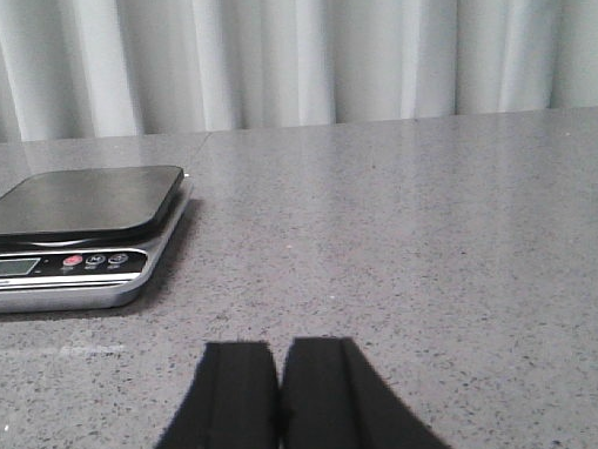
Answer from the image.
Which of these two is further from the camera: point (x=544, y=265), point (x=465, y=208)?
point (x=465, y=208)
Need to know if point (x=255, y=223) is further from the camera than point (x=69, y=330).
Yes.
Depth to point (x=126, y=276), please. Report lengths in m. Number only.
0.34
